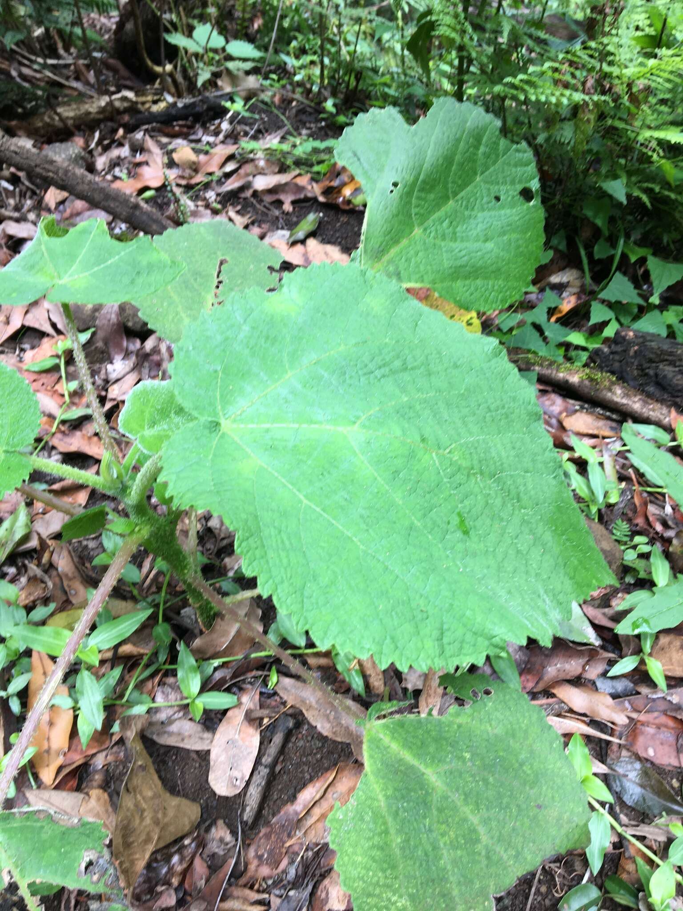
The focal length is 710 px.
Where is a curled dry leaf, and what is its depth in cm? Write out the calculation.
Location: (147, 815)
Edges: (131, 886), (138, 737)
Apparent size = √((138 - 131)² + (886 - 737)²) = 149 px
True size ≈ 10.3 cm
Depth = focal length · true size / apparent size = 710 · 10.3 / 149 = 49.1 cm
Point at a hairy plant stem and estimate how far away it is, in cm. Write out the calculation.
Location: (89, 385)
Edges: (64, 304), (117, 460)
Apparent size = √((117 - 64)² + (460 - 304)²) = 165 px
True size ≈ 11.1 cm
Depth = focal length · true size / apparent size = 710 · 11.1 / 165 = 47.8 cm
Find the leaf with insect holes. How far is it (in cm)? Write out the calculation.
Location: (379, 473)
Edges: (200, 320), (557, 630)
Apparent size = √((557 - 200)² + (630 - 320)²) = 473 px
True size ≈ 26.0 cm
Depth = focal length · true size / apparent size = 710 · 26.0 / 473 = 39.0 cm
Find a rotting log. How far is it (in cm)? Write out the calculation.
Location: (596, 388)
Edges: (509, 353), (671, 417)
Apparent size = √((671 - 509)² + (417 - 353)²) = 174 px
True size ≈ 18.1 cm
Depth = focal length · true size / apparent size = 710 · 18.1 / 174 = 73.9 cm
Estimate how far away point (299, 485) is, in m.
0.38
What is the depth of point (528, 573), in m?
0.38
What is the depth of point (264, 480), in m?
0.38
